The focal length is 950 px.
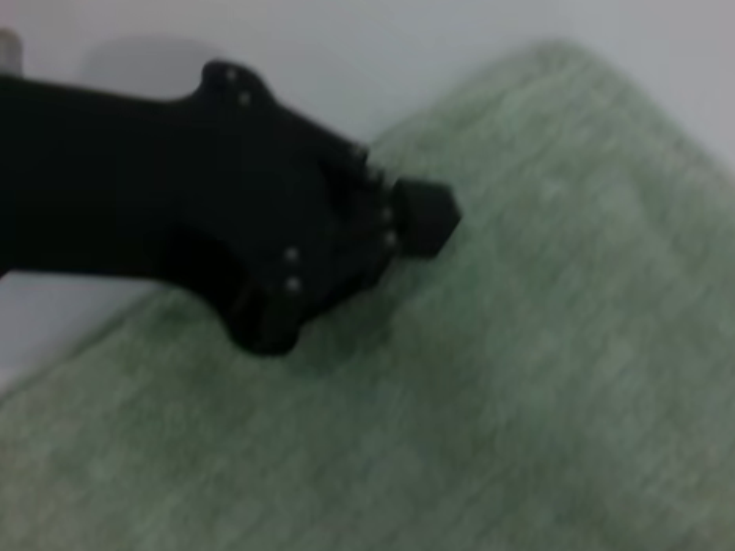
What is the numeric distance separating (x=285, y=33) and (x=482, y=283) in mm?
121

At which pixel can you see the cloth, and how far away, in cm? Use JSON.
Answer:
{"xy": [575, 424], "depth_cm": 27.0}

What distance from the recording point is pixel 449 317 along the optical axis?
11.22 inches

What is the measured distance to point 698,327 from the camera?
284 millimetres

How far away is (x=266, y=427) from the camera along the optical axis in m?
0.269

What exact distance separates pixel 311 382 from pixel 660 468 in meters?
0.102

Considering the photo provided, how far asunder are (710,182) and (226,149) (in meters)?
0.162

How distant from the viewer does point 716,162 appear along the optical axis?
311 mm

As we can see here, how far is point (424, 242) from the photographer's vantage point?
0.913 ft

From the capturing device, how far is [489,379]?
276mm

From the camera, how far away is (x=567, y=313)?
0.286 meters

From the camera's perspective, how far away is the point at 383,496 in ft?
0.853

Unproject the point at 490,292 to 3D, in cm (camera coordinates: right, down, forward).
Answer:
(3.8, 0.5, 28.9)

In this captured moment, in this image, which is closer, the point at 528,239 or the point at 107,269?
the point at 107,269

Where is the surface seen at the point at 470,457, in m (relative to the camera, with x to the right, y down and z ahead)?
(0.029, 0.051, 0.265)

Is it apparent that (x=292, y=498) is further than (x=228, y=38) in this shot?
No
